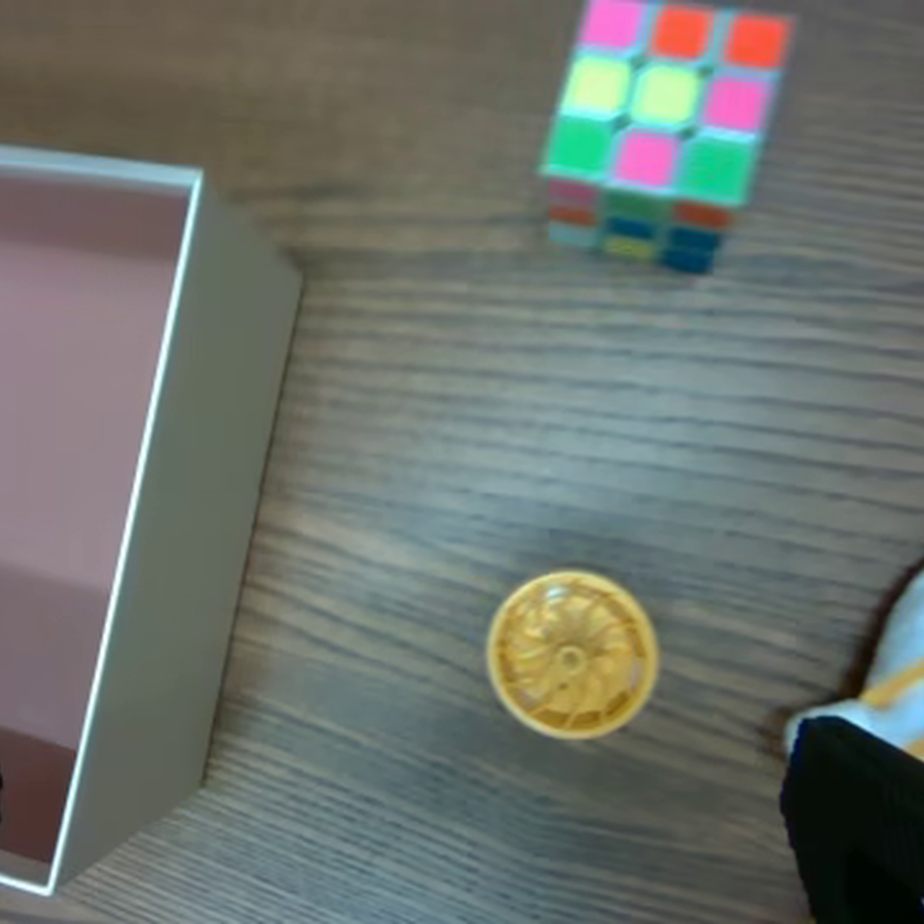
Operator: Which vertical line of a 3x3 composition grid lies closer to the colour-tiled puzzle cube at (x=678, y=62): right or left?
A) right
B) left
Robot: A)
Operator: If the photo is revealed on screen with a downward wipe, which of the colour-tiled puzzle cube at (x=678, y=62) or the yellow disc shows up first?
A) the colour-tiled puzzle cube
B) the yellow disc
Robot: A)
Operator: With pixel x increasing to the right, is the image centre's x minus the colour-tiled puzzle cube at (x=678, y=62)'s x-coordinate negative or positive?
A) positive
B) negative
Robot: B)
